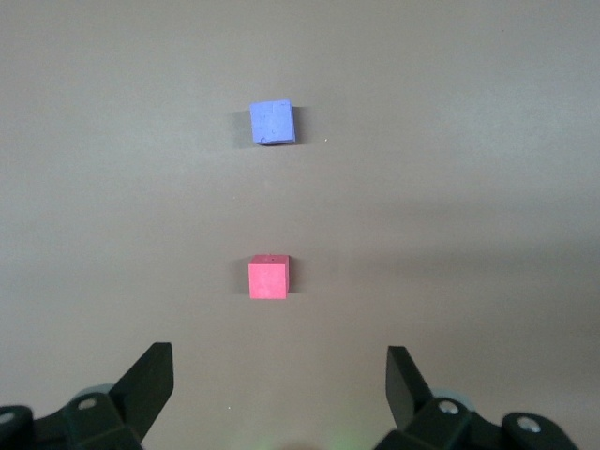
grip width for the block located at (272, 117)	0.062 m.
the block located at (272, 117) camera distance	0.544 m.
